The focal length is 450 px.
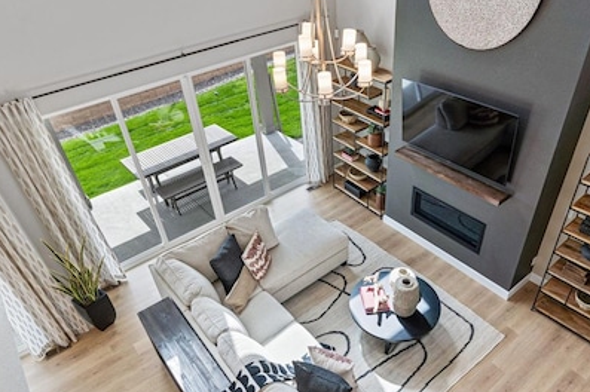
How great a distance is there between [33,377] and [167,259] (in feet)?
5.90

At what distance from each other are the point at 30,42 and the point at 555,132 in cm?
448

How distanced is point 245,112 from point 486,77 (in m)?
3.71

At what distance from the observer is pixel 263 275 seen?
4.59m

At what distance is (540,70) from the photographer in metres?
3.53

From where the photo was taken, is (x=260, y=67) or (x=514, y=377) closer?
(x=514, y=377)

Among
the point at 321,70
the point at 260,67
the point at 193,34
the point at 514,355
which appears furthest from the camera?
the point at 260,67

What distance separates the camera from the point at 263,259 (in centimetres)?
464

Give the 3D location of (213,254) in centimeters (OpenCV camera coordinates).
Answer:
(-84, 62, 462)

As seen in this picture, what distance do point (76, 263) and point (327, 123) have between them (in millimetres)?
3581

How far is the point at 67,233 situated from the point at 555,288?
498cm

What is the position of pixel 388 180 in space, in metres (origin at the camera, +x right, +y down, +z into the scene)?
(1.18, -0.18, 5.54)

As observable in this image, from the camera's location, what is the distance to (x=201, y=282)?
13.7 ft

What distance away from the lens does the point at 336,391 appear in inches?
119

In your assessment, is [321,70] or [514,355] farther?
[514,355]

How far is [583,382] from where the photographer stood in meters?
3.77

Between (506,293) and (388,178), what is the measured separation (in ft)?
6.24

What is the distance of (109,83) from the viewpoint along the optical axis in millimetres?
4545

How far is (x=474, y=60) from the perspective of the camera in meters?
3.97

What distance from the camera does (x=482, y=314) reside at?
450cm

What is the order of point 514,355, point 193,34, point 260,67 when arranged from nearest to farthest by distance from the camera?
point 514,355 → point 193,34 → point 260,67

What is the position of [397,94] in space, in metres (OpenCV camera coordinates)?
(1.13, -1.10, 4.92)
